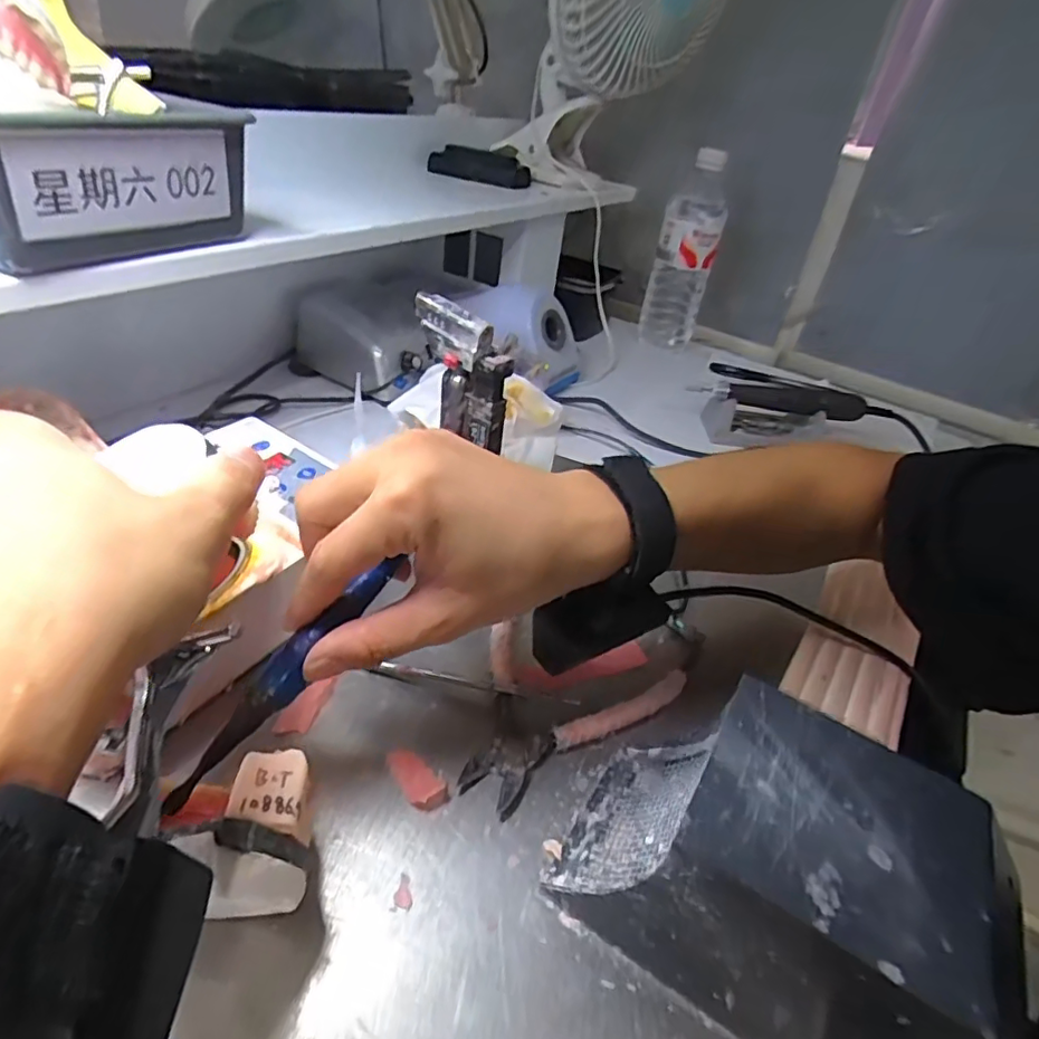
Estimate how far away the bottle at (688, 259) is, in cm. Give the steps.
Endpoints: (715, 147), (659, 346)
Physical span ≈ 24.9 cm
Span in the image = √((715 - 659)² + (346 - 147)²) = 207 px
Focal length ≈ 630 px
Depth = focal length × physical span / span in the image = 630 × 24.9 / 207 = 75.8 cm
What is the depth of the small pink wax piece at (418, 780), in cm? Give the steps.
Endpoints: (399, 749), (436, 808)
Physical span ≈ 3.2 cm
Span in the image = √((436 - 399)² + (808 - 749)²) = 70 px
Depth = focal length × physical span / span in the image = 630 × 3.2 / 70 = 28.8 cm
